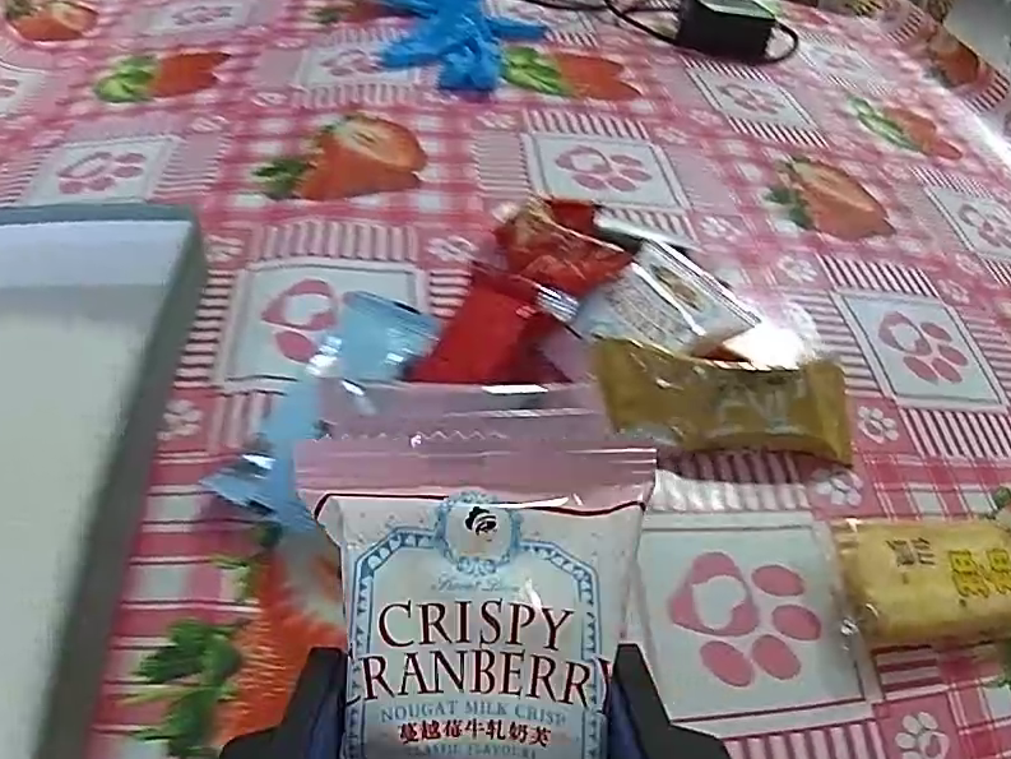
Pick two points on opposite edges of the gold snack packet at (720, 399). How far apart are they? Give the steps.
Real size ~ 2.9 cm
Endpoints: (715, 451), (724, 362)
Size in pixels = sqrt((724 - 715)**2 + (451 - 362)**2) = 89 px
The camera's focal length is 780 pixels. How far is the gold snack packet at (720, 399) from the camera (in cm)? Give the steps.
Distance from the camera = focal length * real size / size in pixels = 780 * 2.9 / 89 = 25.4 cm
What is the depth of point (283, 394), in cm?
25.4
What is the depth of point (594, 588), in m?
0.112
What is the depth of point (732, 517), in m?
0.238
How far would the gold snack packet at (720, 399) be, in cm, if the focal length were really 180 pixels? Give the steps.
Distance from the camera = focal length * real size / size in pixels = 180 * 2.9 / 89 = 5.9 cm
